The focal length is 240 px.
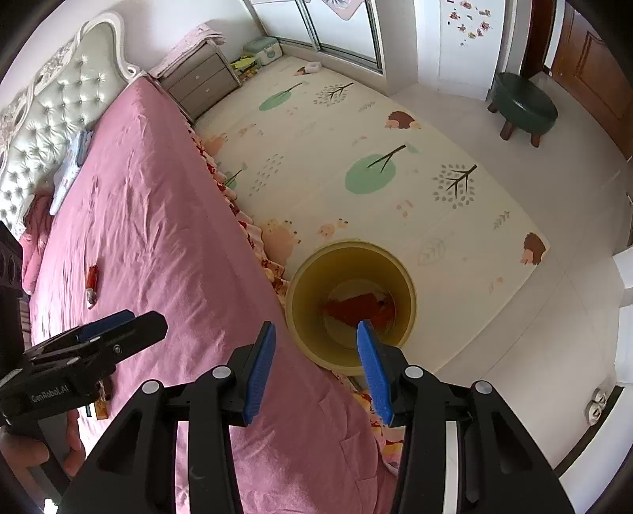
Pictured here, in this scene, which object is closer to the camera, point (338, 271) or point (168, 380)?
point (168, 380)

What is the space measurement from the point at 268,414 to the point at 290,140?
1059mm

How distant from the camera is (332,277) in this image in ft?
2.27

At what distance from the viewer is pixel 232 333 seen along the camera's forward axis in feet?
0.99

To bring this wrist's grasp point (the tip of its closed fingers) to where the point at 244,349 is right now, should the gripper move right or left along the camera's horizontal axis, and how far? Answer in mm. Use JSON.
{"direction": "left", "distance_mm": 32}

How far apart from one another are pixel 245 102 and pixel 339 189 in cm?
92.7

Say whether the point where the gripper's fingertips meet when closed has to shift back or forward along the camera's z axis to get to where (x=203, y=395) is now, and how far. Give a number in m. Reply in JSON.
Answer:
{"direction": "back", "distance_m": 0.063}

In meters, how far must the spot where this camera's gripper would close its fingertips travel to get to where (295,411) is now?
0.21

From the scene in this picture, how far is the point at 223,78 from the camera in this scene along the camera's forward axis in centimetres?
114.9

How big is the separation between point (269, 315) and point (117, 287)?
0.33 metres

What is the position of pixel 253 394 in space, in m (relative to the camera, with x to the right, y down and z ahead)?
(-0.023, 0.047, 0.078)

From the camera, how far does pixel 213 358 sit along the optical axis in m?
0.29

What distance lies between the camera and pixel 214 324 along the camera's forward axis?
30.7 cm

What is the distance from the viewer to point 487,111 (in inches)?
31.06

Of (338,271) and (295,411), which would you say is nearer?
(295,411)

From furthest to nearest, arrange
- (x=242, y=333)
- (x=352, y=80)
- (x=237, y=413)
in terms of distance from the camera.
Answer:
(x=352, y=80)
(x=242, y=333)
(x=237, y=413)

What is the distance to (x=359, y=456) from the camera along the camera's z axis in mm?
284

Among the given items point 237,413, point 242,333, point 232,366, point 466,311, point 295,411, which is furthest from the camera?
point 466,311

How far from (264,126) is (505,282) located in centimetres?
126.2

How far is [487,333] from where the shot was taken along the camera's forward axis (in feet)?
2.05

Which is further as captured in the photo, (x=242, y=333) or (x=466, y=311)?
(x=466, y=311)

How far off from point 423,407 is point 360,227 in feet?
2.58

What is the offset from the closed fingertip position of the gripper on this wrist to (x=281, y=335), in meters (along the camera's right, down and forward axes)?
(-0.062, 0.086, 0.287)

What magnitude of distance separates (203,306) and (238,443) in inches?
7.67

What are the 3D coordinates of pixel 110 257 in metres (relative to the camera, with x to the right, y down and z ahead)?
(-0.463, -0.019, 0.406)

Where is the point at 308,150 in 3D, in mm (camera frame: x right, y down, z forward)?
(-28, -492, 957)

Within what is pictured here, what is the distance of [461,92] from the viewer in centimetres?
81.2
